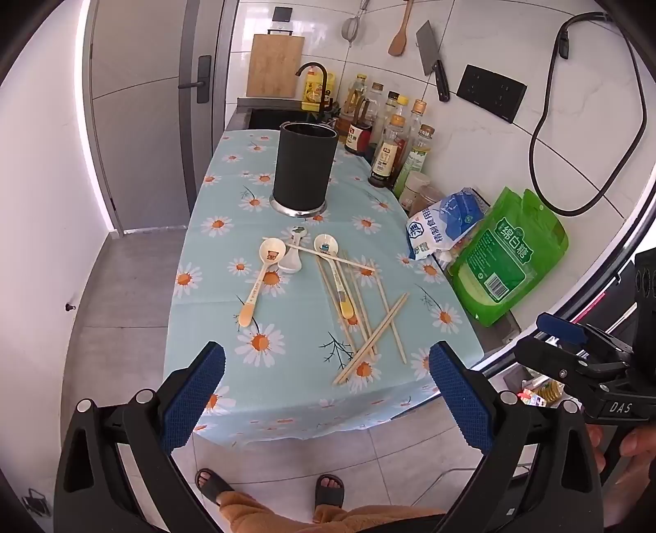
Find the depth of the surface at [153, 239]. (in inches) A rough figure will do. 59 in.
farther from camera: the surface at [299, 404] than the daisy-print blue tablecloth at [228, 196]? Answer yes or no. No.
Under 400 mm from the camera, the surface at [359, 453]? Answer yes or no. No.
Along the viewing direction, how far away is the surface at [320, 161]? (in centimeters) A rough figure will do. 41 cm.
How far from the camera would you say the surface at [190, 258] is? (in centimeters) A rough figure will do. 37 cm.
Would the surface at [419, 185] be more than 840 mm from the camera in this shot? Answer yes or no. No.
